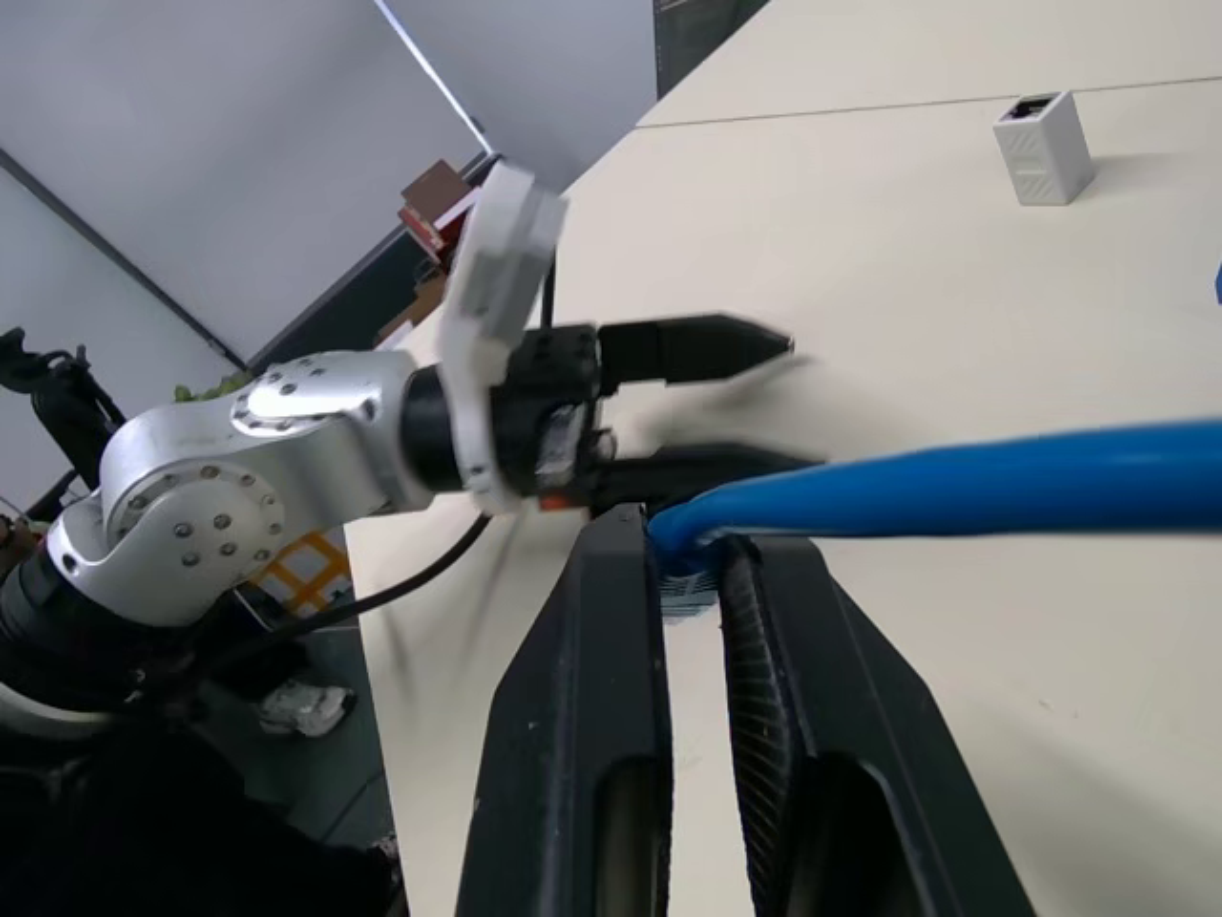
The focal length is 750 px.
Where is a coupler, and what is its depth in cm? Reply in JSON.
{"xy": [1045, 146], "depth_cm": 28.0}
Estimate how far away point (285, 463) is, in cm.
26.0
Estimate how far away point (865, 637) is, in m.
0.070
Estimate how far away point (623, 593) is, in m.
0.074
